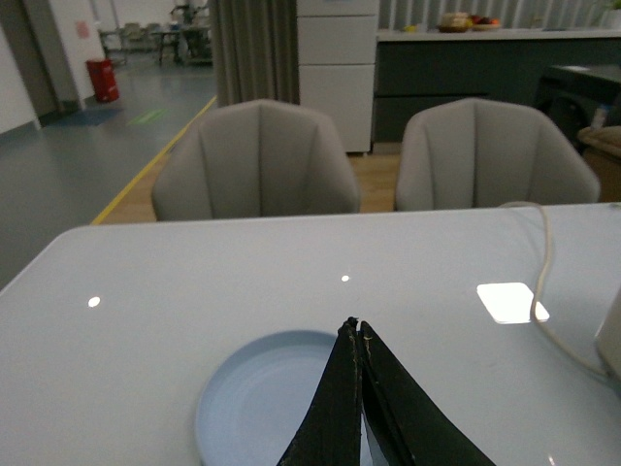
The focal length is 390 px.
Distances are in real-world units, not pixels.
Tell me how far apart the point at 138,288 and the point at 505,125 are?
88.9 centimetres

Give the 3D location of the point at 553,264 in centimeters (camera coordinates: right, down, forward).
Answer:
(39.2, 4.2, 62.1)

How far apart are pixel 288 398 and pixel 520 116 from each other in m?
0.889

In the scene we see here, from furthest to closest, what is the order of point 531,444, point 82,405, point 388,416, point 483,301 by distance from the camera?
1. point 483,301
2. point 82,405
3. point 531,444
4. point 388,416

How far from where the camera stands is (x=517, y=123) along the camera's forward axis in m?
0.937

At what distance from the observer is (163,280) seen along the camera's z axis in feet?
2.020

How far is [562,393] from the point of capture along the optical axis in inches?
16.38

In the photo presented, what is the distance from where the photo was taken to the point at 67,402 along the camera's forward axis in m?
0.425

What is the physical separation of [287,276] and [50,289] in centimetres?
36.9

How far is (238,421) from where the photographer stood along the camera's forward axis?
15.28 inches

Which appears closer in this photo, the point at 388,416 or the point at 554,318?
the point at 388,416

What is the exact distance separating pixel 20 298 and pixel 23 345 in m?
0.115

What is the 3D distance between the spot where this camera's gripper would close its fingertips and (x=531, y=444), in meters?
0.382

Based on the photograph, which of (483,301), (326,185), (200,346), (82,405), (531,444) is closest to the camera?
(531,444)

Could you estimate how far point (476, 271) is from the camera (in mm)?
612

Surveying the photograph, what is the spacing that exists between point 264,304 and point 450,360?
259mm

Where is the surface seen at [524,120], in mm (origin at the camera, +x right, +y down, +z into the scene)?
(521, -287, 938)

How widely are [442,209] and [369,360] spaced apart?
93.0 centimetres

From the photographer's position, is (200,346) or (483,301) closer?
(200,346)

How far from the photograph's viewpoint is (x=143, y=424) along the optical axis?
15.57 inches

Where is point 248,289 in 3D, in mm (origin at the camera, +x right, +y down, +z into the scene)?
(-94, 78, 590)

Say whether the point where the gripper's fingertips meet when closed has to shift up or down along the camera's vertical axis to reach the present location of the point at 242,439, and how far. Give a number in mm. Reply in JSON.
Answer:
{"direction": "down", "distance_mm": 172}

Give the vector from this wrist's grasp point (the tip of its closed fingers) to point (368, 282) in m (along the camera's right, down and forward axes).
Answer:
(0.080, 0.047, 0.495)

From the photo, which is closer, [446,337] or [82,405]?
[82,405]

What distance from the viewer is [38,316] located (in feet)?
1.801

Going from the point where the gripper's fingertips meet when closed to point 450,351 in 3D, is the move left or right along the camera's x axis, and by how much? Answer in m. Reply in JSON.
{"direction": "right", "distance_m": 0.162}

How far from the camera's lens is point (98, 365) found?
0.467 m
